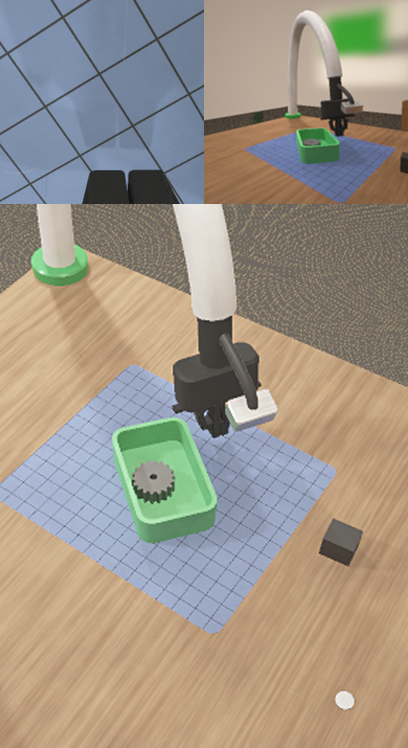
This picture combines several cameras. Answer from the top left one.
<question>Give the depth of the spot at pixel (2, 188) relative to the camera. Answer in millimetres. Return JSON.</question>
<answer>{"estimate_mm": 124}</answer>
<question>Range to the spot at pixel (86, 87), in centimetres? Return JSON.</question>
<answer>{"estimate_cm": 11.1}</answer>
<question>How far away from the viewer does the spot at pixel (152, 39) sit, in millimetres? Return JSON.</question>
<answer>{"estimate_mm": 106}</answer>
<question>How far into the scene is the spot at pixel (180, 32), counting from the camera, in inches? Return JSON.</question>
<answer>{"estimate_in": 4.1}</answer>
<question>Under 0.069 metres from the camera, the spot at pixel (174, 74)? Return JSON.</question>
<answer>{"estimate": false}</answer>
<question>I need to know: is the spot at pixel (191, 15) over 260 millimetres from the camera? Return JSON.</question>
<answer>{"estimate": false}</answer>
